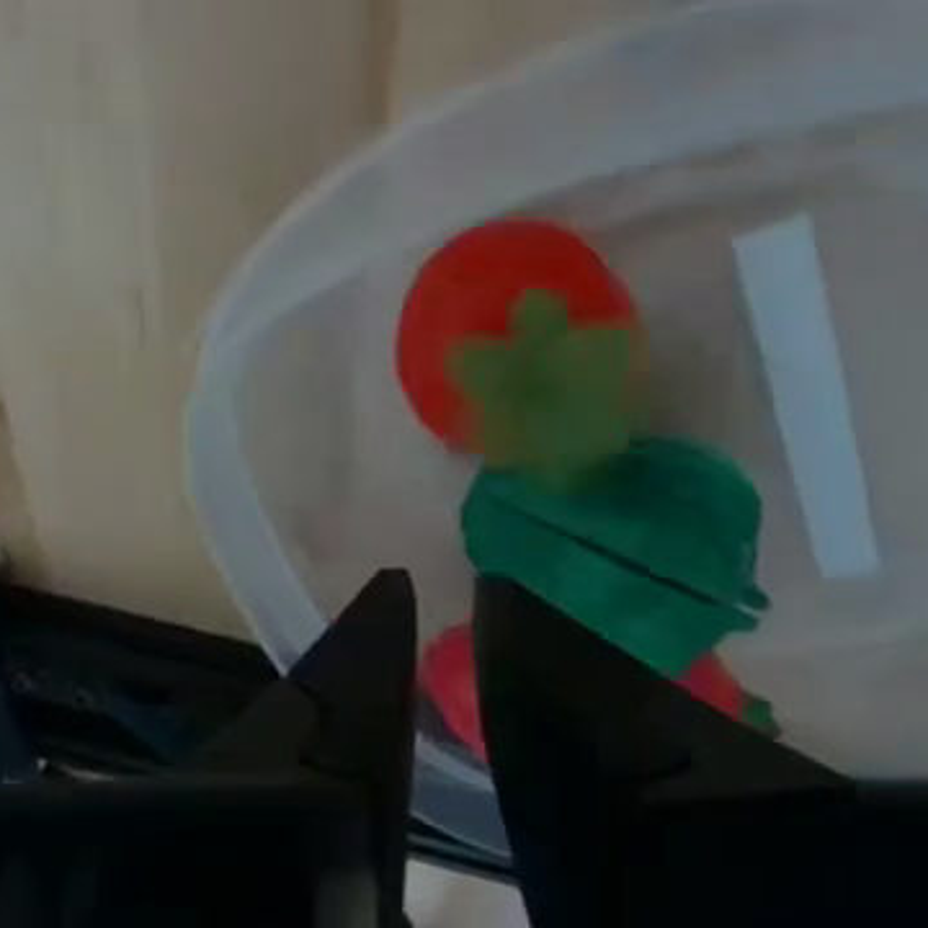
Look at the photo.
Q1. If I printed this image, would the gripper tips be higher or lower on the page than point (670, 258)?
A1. lower

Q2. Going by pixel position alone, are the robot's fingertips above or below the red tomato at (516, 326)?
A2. below

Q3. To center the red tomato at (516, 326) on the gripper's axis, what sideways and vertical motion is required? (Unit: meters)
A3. right by 0.015, up by 0.030

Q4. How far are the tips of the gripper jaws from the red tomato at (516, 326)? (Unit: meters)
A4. 0.055

